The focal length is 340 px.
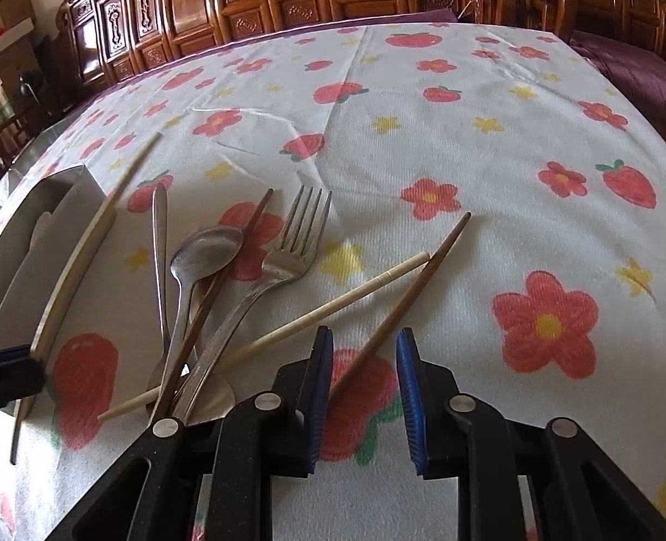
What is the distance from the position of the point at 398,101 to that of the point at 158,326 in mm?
256

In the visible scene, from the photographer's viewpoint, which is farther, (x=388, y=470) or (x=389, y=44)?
(x=389, y=44)

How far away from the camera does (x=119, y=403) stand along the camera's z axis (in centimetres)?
14.8

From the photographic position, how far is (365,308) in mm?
155

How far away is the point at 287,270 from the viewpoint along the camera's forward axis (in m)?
0.18

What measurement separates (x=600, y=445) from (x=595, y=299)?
0.239 ft

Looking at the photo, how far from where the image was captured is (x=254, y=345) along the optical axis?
0.15m

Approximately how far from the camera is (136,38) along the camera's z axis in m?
1.06

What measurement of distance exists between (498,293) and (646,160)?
203 millimetres

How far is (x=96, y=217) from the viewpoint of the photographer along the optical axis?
225mm

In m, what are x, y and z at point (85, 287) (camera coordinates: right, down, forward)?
(-0.191, 0.015, 0.208)

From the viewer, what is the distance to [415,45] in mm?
358

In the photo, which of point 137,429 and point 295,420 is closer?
point 295,420

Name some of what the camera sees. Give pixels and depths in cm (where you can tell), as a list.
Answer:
- metal spoon [202,253]: 18.2 cm
- metal fork [290,242]: 18.9 cm
- knife handle [160,237]

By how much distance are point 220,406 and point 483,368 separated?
0.12 meters

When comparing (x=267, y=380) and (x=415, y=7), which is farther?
(x=415, y=7)

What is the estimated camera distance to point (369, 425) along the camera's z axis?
12.4 centimetres

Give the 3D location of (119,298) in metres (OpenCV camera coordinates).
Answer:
(-0.143, 0.020, 0.193)
